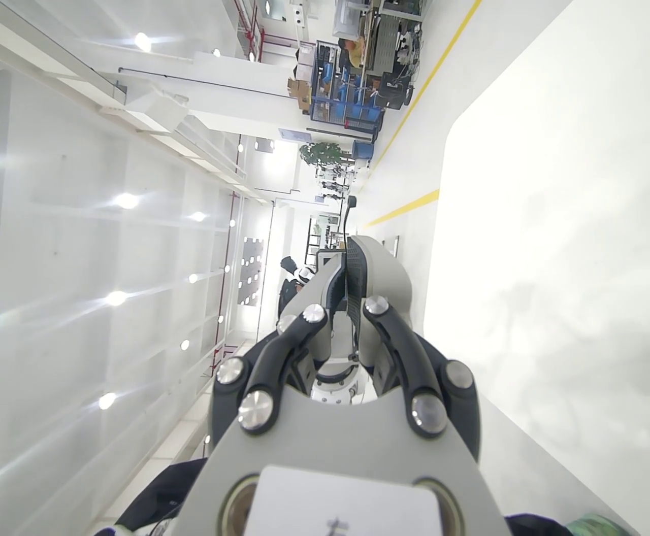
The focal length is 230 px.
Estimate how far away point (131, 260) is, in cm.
459.9
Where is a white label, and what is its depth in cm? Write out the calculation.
Pixel: (294, 501)
Edges: (253, 500), (436, 500)
Size in the image = 436 - 253 = 183 px
True size ≈ 3.5 cm
Distance = focal length * true size / size in the image = 230 * 3.5 / 183 = 4.4 cm
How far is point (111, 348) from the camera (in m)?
4.316
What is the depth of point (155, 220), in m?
5.059
